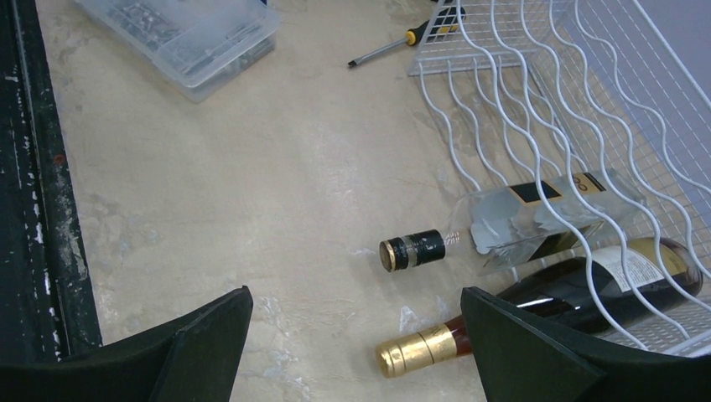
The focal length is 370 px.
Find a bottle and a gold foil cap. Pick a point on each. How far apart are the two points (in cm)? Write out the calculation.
Bottle: at (552, 293), depth ~ 32.2 cm
Gold foil cap: at (425, 347), depth ~ 29.9 cm
Gap in the image plane ~ 12.3 cm
Depth gap = 32.2 - 29.9 = 2.3 cm
Distance = sqrt(gap in the image plane**2 + depth gap**2) = sqrt(12.3**2 + 2.3**2) = 12.5 cm
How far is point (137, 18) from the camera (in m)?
0.403
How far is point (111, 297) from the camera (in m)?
0.302
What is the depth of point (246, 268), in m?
0.335
